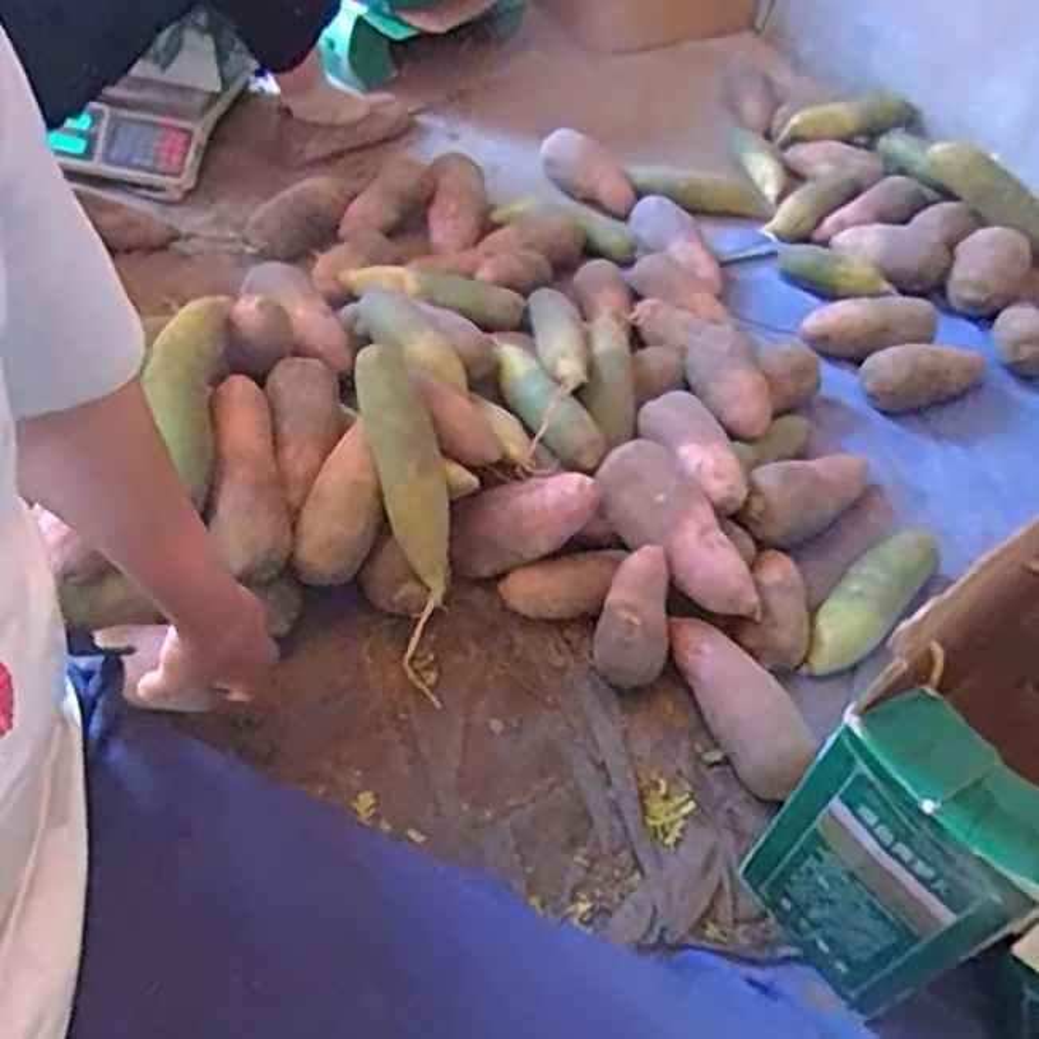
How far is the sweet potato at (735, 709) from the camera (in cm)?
81.7
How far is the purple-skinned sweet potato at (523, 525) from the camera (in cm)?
86.2
